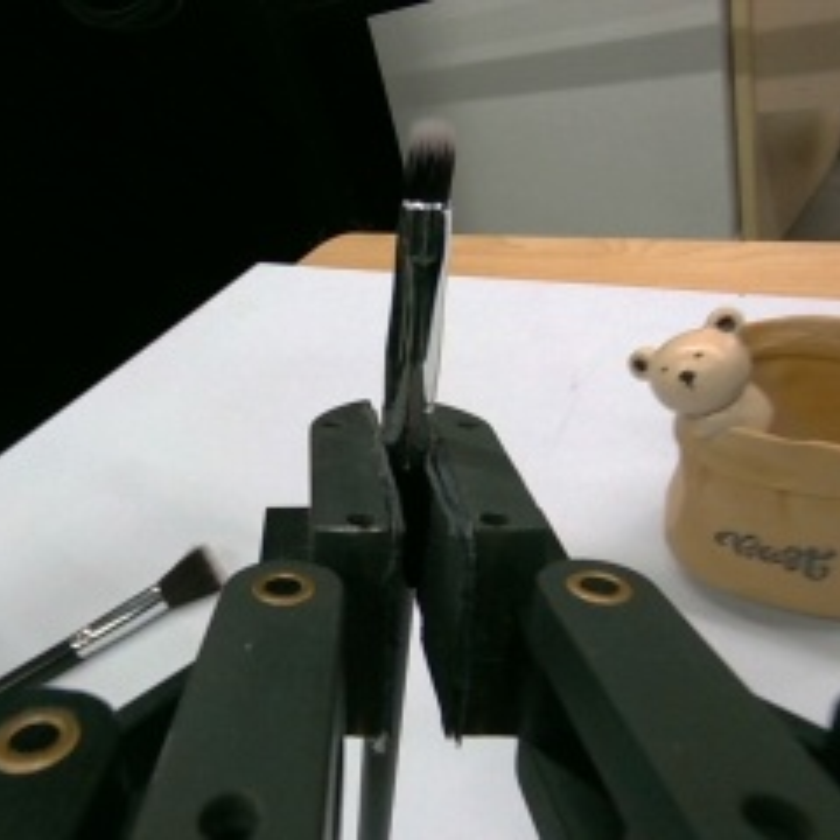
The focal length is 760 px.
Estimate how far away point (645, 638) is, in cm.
6.3
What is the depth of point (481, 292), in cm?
50.5
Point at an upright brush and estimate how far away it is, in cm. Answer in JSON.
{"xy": [421, 264], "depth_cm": 9.2}
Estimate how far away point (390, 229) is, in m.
1.664
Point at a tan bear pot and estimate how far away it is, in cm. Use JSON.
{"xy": [824, 463], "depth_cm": 20.9}
